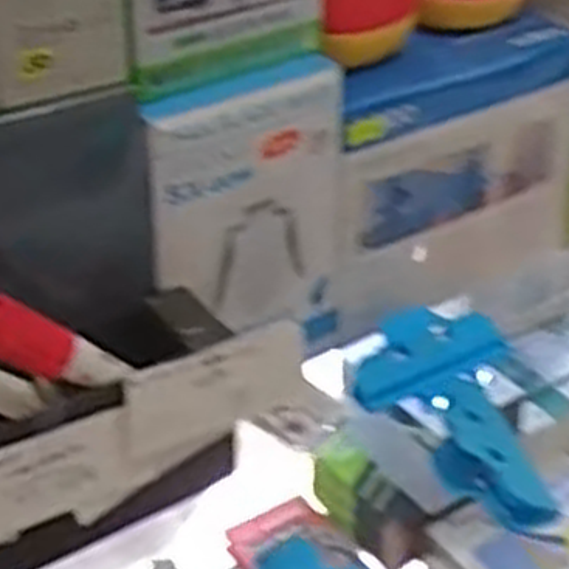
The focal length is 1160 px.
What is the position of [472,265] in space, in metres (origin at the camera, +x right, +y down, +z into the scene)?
(0.117, -0.012, 0.726)

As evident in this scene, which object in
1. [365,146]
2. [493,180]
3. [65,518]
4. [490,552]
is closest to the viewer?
[65,518]

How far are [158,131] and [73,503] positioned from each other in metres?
0.171

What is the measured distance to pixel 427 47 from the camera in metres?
0.670

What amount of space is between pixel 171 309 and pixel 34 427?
97mm

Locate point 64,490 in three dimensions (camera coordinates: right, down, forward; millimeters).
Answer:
(-96, 90, 537)

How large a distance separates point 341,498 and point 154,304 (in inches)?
14.19

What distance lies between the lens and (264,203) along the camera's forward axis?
60.3cm

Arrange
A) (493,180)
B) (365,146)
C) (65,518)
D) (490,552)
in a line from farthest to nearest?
(490,552)
(493,180)
(365,146)
(65,518)

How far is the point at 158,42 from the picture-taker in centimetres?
54.4

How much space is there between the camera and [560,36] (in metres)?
0.688

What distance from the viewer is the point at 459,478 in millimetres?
606

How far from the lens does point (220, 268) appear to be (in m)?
0.604

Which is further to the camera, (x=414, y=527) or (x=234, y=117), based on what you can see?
(x=414, y=527)

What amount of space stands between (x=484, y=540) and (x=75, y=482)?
402mm

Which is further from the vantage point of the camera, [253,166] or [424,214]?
[424,214]

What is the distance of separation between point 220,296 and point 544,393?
39.9 cm

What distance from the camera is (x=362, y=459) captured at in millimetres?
889

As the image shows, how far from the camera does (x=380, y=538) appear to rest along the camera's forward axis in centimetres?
87.8

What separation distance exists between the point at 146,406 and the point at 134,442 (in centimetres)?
1.7

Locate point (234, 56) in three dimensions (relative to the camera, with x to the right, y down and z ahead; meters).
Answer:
(-0.025, -0.115, 0.583)

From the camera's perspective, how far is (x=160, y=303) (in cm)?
58.7
